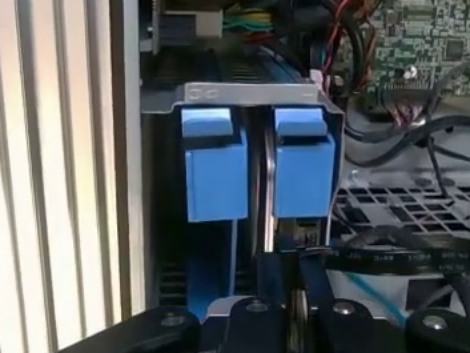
Q1. Can I get the width of the disk seen at (304, 161)?
A1. 0.9in.

Q2. real length of the disk seen at (304, 161)?
A2. 1.6in.

Q3. Camera distance of the disk seen at (304, 161)?
A3. 7.1in.

